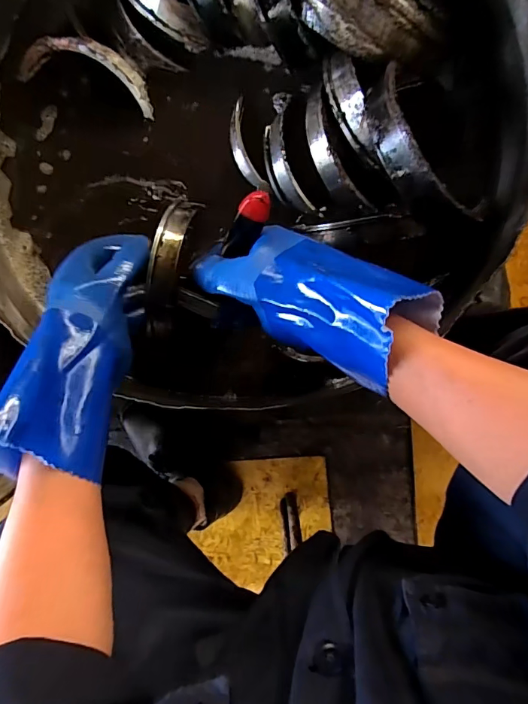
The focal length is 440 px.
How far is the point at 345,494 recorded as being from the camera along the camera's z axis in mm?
829

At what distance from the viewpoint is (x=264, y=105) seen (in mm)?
479

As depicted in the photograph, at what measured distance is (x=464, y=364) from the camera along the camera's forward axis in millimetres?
280

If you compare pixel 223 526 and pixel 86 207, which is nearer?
pixel 86 207

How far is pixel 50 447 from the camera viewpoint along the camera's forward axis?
0.319 m

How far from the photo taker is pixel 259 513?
0.849 m

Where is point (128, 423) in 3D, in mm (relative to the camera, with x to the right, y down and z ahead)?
(-249, 130, 805)

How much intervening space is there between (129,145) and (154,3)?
0.463ft

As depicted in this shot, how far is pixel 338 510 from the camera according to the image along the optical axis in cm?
83.0

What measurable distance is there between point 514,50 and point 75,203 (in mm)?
478

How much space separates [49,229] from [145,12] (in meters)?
0.256

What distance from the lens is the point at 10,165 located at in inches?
20.40

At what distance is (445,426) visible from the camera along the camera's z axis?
284 mm

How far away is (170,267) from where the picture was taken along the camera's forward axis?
0.441 m

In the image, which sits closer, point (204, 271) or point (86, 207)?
point (204, 271)

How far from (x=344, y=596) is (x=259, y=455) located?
53.0 centimetres

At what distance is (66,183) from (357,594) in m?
0.512

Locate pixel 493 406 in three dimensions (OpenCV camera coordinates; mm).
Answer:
(137, 33, 263)

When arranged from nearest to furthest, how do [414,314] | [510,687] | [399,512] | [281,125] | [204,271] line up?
[510,687], [414,314], [204,271], [281,125], [399,512]

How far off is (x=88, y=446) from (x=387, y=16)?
45.6 centimetres

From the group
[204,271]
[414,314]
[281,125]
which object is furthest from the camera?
[281,125]

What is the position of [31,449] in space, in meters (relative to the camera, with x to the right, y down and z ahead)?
(-0.163, 0.068, 0.308)
